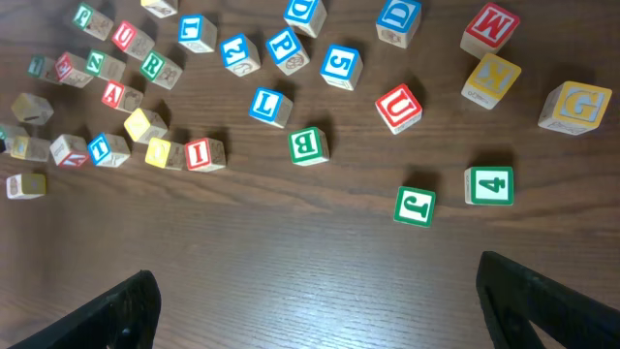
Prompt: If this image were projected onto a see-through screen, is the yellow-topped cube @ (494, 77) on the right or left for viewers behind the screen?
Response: left

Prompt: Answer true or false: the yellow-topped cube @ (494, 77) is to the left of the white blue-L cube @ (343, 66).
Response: false

